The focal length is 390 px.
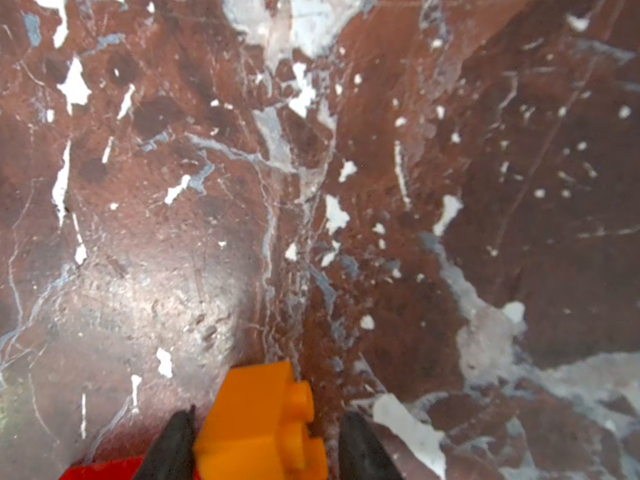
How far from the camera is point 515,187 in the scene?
0.344 ft

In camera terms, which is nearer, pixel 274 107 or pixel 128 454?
pixel 274 107

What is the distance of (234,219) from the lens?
0.109 m

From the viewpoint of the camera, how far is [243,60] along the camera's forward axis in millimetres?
100

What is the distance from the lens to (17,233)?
4.42 inches

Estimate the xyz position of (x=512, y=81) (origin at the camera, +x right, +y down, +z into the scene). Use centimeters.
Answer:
(4.5, -3.6, 10.0)

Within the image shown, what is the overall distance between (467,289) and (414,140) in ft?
0.128

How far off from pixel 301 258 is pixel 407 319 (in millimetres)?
32

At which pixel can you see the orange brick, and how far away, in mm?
(256, 458), 88 mm

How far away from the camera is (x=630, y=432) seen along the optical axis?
118 millimetres

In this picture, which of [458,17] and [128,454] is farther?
[128,454]

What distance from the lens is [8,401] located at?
125mm

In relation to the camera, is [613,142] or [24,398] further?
[24,398]

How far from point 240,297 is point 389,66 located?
0.232ft

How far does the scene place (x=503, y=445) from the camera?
120 mm

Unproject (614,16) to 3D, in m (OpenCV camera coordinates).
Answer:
(0.065, -0.048, 0.096)

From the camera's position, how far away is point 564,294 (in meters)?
0.110

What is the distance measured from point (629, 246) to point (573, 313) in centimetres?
2.0
